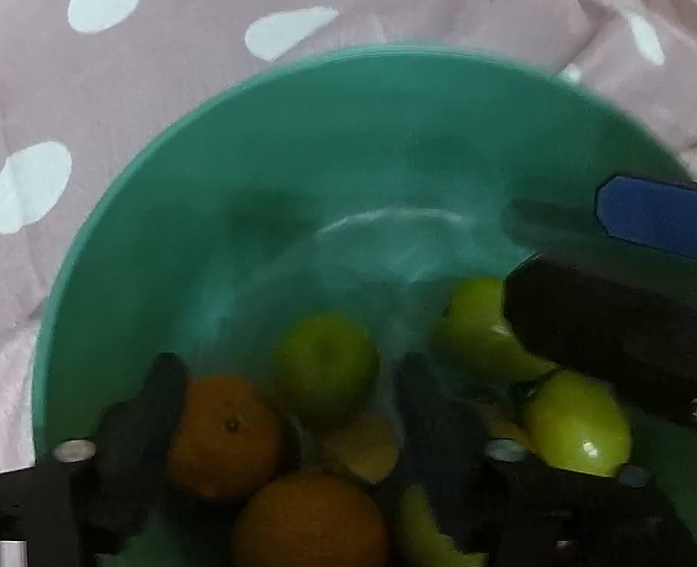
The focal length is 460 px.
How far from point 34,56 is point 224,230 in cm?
28.3

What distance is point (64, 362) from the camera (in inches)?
4.03

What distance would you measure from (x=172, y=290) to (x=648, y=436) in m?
0.177

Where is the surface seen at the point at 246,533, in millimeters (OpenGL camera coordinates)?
(-26, -71, -113)

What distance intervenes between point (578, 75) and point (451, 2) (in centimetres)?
13.3

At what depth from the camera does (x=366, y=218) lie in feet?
0.624

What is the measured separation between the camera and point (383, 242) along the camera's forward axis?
19.0 centimetres

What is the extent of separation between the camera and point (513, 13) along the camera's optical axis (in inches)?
12.31

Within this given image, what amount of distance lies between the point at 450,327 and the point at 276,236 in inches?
2.98

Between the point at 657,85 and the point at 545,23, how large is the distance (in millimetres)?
107

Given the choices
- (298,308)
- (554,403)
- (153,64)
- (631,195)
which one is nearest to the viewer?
(631,195)

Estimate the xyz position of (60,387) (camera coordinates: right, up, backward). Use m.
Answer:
(-0.072, -0.028, -0.099)

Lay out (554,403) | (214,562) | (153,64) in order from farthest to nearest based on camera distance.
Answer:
(153,64) > (554,403) > (214,562)

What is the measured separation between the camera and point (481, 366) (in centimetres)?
14.9

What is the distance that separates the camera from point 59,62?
0.272 metres

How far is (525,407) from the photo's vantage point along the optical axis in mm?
147

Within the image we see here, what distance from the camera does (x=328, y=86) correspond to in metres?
0.150

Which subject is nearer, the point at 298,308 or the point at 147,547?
the point at 147,547

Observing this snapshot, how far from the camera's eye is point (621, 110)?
12.9 centimetres

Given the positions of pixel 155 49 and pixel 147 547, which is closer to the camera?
pixel 147 547

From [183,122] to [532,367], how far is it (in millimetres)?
138

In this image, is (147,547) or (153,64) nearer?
(147,547)

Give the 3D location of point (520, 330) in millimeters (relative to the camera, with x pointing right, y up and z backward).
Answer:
(29, -8, -74)
